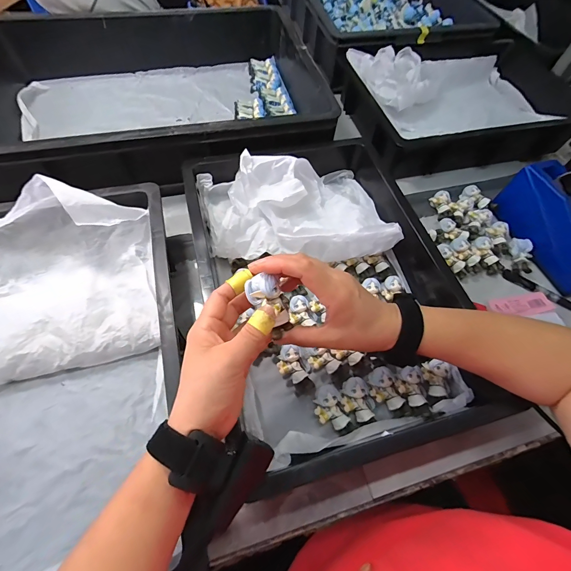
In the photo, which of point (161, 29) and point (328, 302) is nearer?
point (328, 302)

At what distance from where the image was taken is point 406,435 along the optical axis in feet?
0.956

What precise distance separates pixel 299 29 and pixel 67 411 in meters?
0.977

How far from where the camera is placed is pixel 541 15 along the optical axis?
0.730 meters

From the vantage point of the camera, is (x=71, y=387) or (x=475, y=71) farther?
(x=475, y=71)

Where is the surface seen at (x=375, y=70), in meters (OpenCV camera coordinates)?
(0.180, -0.433, 0.617)

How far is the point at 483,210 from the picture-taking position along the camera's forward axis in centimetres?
50.7

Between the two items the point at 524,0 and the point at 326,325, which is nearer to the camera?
the point at 326,325

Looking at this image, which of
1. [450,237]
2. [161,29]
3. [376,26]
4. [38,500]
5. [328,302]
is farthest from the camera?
[376,26]

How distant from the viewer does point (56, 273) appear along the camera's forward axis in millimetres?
406

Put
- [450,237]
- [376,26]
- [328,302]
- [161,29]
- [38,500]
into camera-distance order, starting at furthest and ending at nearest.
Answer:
[376,26], [161,29], [450,237], [38,500], [328,302]

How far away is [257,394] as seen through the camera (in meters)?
0.382

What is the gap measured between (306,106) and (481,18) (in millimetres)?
460

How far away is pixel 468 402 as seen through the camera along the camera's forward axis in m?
0.355

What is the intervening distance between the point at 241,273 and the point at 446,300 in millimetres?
302

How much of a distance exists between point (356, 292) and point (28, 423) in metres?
0.392

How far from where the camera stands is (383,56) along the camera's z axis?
584 millimetres

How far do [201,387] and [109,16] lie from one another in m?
0.770

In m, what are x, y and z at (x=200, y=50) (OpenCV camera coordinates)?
(-0.184, -0.510, 0.667)

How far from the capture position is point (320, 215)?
0.475 meters

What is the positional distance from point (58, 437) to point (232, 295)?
0.272 meters

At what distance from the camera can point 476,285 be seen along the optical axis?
47.8 cm

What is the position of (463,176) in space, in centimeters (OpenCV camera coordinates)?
(35.0, -21.4, 60.4)
